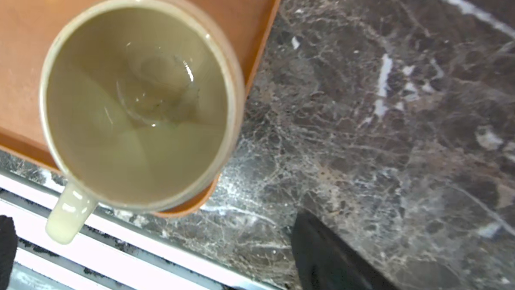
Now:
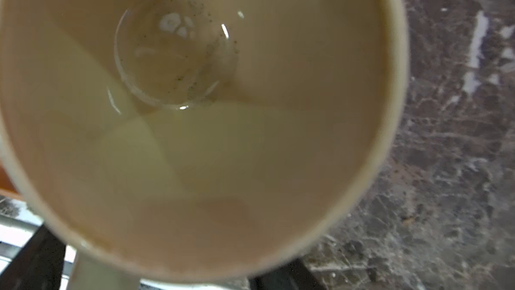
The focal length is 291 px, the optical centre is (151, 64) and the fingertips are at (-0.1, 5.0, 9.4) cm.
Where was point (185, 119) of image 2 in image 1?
[161, 133]
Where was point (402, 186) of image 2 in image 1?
[328, 185]
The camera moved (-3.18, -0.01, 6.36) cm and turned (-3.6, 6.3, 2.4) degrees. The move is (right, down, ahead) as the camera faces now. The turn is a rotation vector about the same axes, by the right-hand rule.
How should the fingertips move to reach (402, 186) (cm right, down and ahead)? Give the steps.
In image 1: (328, 185)
Lens distortion: small
Corrected for the turn = (328, 185) rotated by (3.6, -6.3, -2.4) degrees = (288, 152)
Disparity in x = 288 - 402 = -114 px
Pixels from centre = 288 - 151 = 137 px
Depth = (focal length × move right - pixels from centre × move ahead) / disparity = (291 × (-3.18) - 137 × 6.36) / (-114) = (-925.38 - 871.32) / (-114) = -1796.7 / (-114) = 15.8 cm
Right of the camera ≈ 13.7 cm
Down from the camera ≈ 6.2 cm
Offset = (right, down, depth) - fingertips = (13.7, 6.2, 15.8) - (-0.1, 5.0, 9.4) = (13.8, 1.2, 6.4) cm
Would closing now pinch that exact spot? no
